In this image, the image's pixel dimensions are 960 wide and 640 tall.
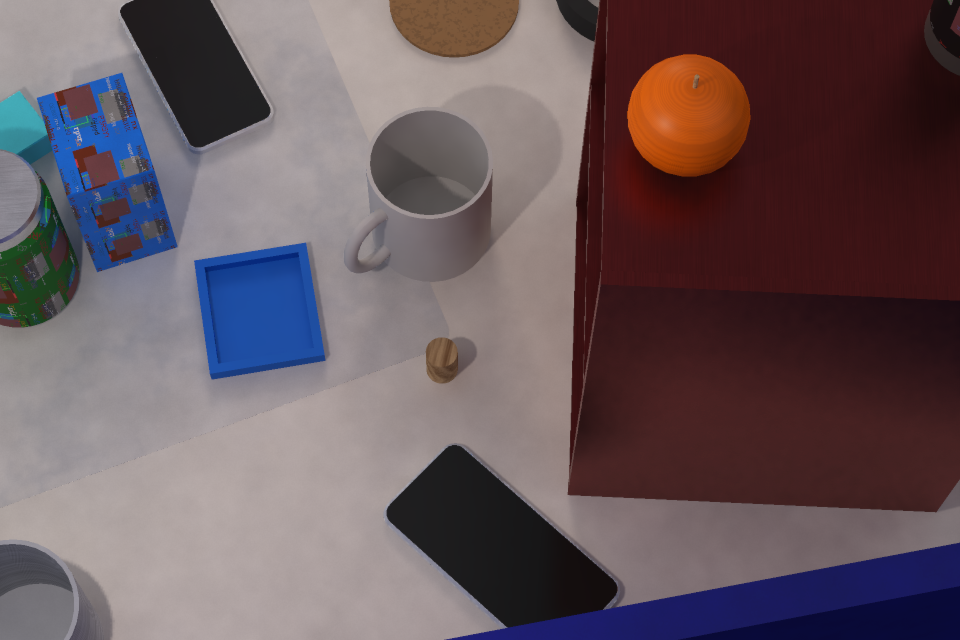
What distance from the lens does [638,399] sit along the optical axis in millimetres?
1174

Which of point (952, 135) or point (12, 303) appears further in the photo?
point (12, 303)

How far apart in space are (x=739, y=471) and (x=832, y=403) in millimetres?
134

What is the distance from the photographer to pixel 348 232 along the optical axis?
142.4 cm

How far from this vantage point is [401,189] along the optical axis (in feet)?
4.705

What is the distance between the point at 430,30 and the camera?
1.491m

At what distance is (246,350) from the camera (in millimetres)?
1382

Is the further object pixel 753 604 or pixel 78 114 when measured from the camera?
pixel 78 114

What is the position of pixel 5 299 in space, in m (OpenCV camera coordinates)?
(-0.328, -0.014, 1.340)

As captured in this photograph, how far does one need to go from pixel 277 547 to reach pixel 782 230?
462 millimetres

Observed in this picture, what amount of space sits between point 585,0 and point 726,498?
0.405 metres

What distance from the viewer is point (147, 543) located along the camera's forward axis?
1326 mm

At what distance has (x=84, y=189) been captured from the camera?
4.270 ft

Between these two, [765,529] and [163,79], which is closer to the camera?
[765,529]

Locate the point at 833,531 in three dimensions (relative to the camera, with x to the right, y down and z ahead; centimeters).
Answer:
(24.4, 14.6, 133.4)

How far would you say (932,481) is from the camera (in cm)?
128.4

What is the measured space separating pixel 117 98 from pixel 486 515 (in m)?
0.382

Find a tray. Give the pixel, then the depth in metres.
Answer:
[259,311], 1.394 metres
